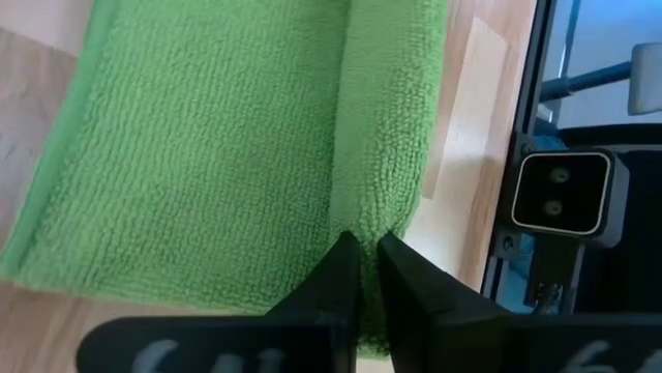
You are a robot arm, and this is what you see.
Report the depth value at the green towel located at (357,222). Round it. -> Approximately 10 centimetres.
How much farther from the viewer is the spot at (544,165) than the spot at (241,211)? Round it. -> Estimated 8 centimetres.
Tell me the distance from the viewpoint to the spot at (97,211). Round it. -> 10 centimetres or so.
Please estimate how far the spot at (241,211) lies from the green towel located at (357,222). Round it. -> Around 4 centimetres, point to point.
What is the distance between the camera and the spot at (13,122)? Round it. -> Estimated at 9 centimetres.
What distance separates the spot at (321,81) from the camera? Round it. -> It's roughly 13 centimetres from the lens.
